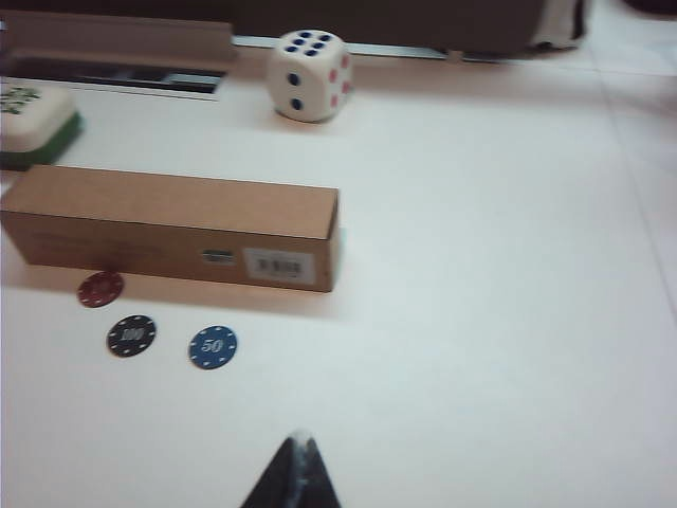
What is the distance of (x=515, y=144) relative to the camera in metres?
0.57

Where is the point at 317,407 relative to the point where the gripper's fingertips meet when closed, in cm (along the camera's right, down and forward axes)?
(-1.1, 7.8, 26.2)

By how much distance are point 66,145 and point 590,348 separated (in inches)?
23.31

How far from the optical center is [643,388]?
365 millimetres

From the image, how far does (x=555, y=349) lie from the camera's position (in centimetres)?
38.9

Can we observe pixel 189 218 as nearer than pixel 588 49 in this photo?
Yes

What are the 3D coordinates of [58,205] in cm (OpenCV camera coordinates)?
(-24.2, -3.9, 40.9)

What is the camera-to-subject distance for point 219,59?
71.1cm

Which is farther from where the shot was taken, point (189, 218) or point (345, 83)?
point (345, 83)

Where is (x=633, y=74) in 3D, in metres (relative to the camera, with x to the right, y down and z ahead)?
(0.404, -0.249, 0.676)

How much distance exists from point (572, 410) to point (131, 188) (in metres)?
0.40

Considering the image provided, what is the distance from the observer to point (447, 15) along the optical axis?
0.65 metres

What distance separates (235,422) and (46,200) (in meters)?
0.25

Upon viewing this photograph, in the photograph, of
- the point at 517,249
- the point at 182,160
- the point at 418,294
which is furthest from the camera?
the point at 182,160

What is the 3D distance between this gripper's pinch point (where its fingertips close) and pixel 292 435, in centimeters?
26.7

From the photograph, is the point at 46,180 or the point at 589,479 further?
the point at 46,180

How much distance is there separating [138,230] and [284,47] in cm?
29.8

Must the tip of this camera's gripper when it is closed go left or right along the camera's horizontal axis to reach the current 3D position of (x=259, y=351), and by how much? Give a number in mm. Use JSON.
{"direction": "left", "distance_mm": 60}

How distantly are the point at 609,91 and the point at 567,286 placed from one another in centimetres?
36.3

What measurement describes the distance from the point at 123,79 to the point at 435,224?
501 millimetres

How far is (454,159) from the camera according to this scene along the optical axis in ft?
1.82

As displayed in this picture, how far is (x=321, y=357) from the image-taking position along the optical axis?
385mm

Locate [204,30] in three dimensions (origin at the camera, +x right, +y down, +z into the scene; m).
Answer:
(-0.198, -0.315, 0.685)

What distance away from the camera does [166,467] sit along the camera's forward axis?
0.33 metres

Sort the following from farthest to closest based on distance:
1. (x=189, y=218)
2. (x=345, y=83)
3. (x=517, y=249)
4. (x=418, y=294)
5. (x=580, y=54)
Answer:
(x=580, y=54) → (x=345, y=83) → (x=517, y=249) → (x=418, y=294) → (x=189, y=218)

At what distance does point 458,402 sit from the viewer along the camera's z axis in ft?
1.18

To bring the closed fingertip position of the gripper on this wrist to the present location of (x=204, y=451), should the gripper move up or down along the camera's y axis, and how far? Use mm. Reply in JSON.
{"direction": "down", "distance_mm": 102}
